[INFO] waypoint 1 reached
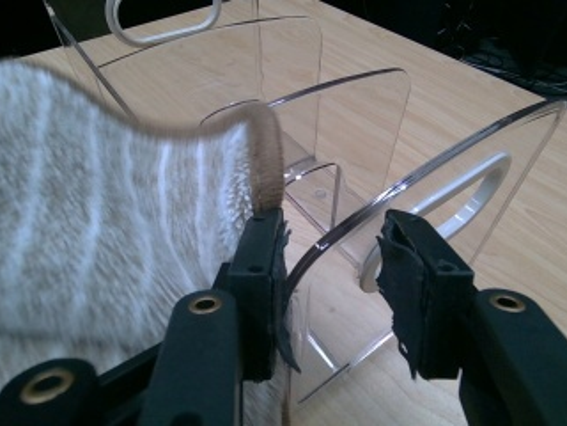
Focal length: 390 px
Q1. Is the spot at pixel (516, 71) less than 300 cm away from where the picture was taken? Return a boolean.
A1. true

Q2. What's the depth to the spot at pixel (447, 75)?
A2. about 44.5 cm

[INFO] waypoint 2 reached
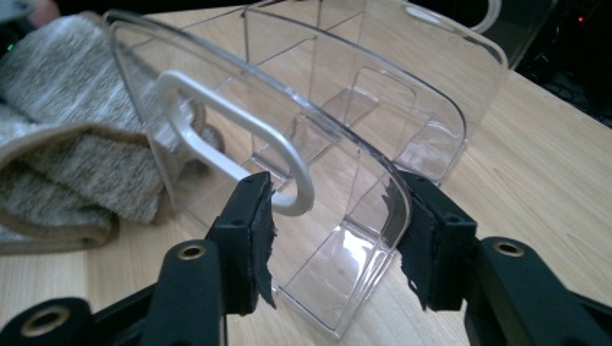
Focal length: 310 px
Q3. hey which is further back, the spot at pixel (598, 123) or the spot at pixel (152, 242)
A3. the spot at pixel (598, 123)

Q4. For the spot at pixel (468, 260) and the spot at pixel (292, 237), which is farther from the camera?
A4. the spot at pixel (292, 237)

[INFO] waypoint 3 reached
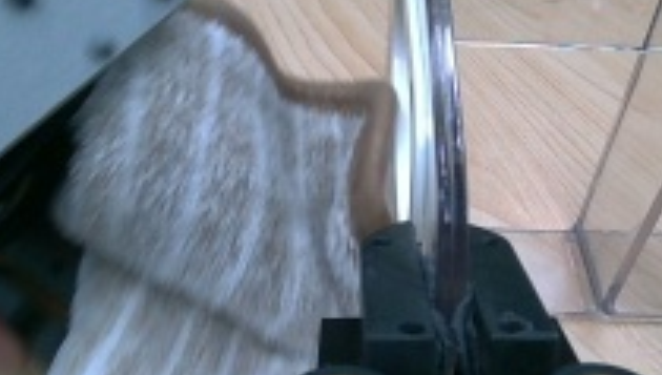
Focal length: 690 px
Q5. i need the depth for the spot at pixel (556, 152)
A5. about 30.6 cm

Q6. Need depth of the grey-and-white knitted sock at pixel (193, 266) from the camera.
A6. about 14.6 cm

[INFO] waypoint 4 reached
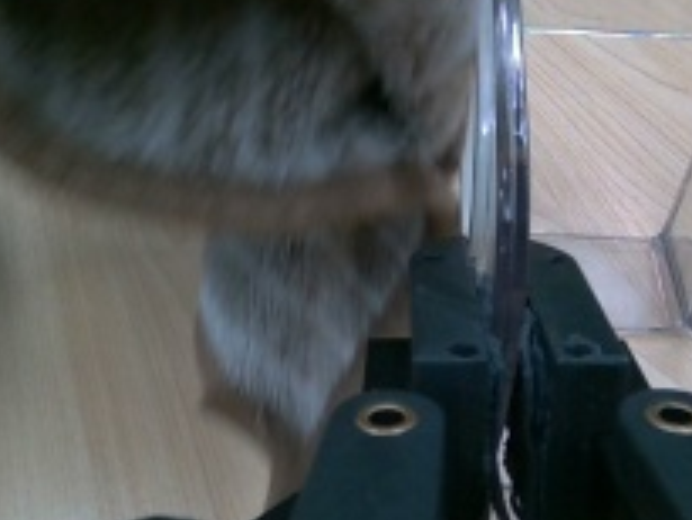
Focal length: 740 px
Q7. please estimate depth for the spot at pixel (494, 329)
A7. about 8.5 cm

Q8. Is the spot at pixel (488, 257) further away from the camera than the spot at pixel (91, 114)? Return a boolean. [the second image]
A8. false

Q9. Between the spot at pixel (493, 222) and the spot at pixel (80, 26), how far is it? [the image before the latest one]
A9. about 18.6 cm

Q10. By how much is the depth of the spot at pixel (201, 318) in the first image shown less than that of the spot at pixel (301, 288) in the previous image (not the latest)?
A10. 8.7 cm

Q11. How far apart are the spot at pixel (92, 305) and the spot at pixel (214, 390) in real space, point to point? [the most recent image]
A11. about 5.6 cm

